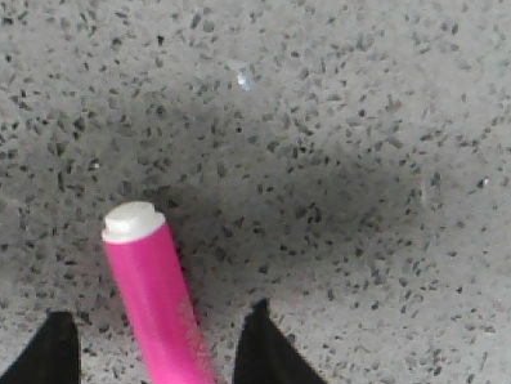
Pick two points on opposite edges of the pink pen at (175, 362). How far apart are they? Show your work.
True size ≈ 1.5 cm
Edge pixels: (150, 370), (208, 352)
Size in pixels = √((208 - 150)² + (370 - 352)²) = 61 px
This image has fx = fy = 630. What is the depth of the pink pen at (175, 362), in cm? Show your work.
Distance from the camera = focal length × true size / size in pixels = 630 × 1.5 / 61 = 15.5 cm
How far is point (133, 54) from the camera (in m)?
0.149
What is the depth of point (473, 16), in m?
0.161
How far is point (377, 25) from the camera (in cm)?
15.7
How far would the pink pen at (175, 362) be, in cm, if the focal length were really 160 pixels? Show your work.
Distance from the camera = focal length × true size / size in pixels = 160 × 1.5 / 61 = 3.9 cm
